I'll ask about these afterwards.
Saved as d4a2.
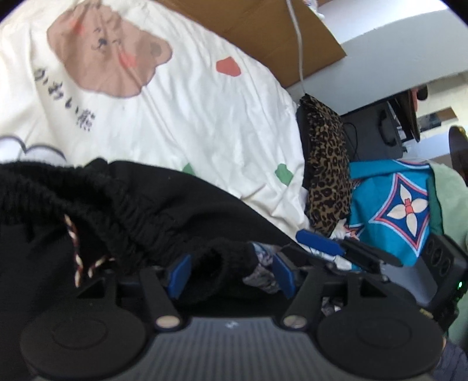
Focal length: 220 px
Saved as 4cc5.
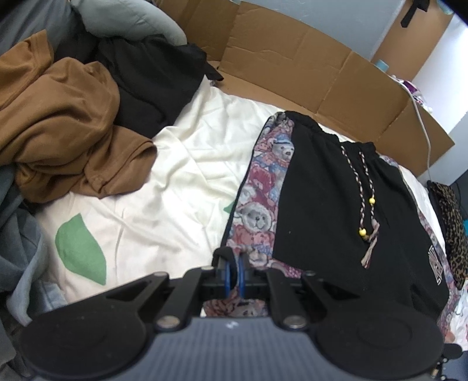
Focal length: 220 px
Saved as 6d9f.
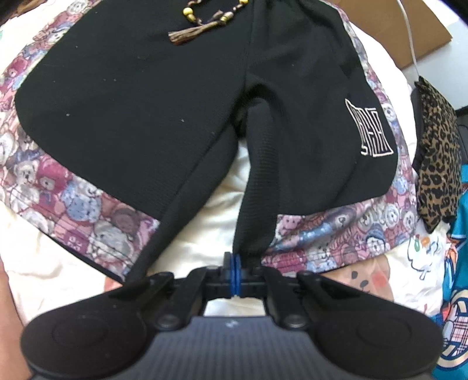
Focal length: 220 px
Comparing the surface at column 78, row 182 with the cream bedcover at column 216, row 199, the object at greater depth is the cream bedcover at column 216, row 199.
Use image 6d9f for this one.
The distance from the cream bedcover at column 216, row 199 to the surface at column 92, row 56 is 0.204 metres.
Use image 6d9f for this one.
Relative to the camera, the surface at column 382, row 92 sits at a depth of 0.278 metres.
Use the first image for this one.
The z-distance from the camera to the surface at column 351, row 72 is 0.458 metres.
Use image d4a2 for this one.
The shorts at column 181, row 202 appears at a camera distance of 0.212 metres.
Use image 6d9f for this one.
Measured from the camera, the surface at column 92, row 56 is 0.154 metres away.
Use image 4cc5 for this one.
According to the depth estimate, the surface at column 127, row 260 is 0.184 metres from the camera.
